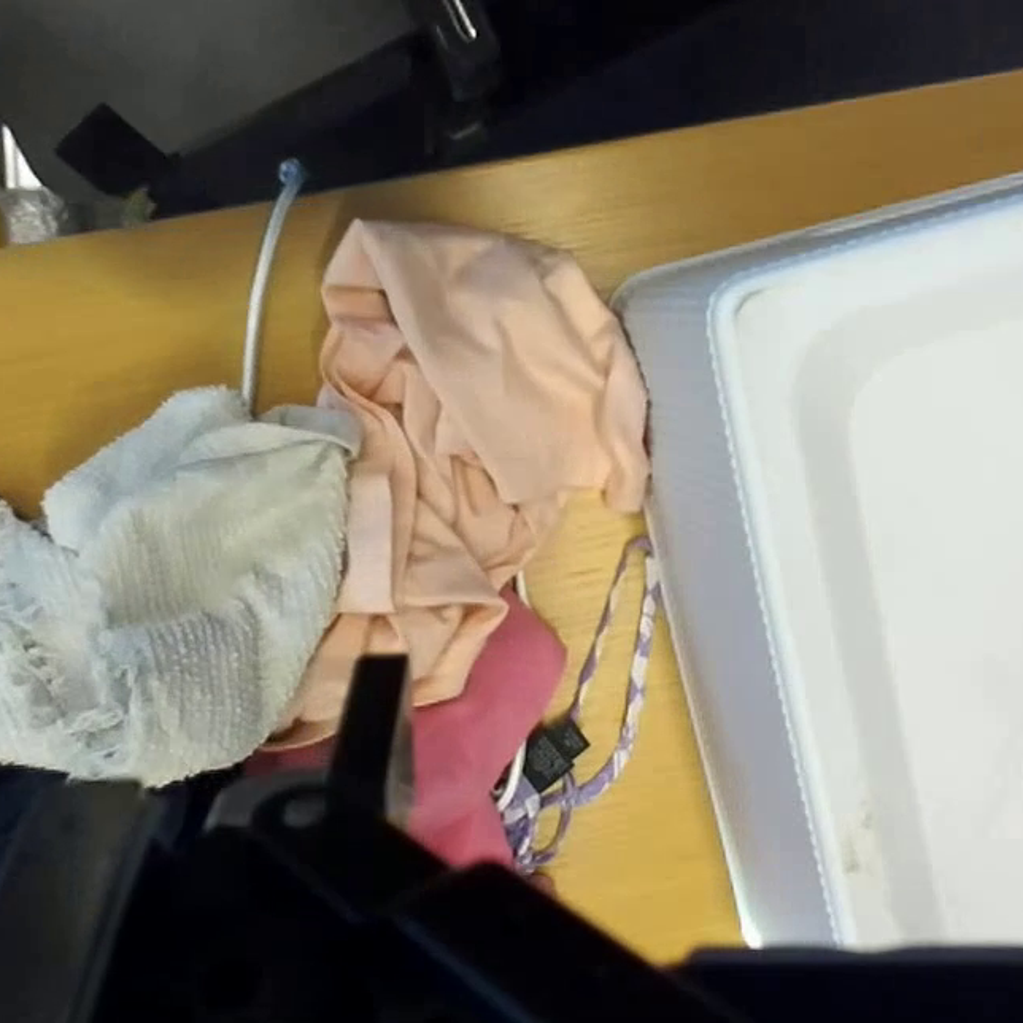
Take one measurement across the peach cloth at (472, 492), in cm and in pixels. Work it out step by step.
Real size ≈ 21.2 cm
Endpoints: (449, 698), (502, 236)
Size in the image = √((502 − 449)² + (698 − 236)²) = 465 px
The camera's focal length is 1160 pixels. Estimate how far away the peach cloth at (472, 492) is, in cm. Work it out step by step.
Depth = focal length × real size ÷ size in the image = 1160 × 21.2 ÷ 465 = 52.9 cm
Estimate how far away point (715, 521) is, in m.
0.472
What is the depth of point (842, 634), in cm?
44.0
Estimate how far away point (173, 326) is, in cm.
54.6
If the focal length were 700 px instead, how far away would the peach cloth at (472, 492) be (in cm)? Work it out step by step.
Depth = focal length × real size ÷ size in the image = 700 × 21.2 ÷ 465 = 31.9 cm
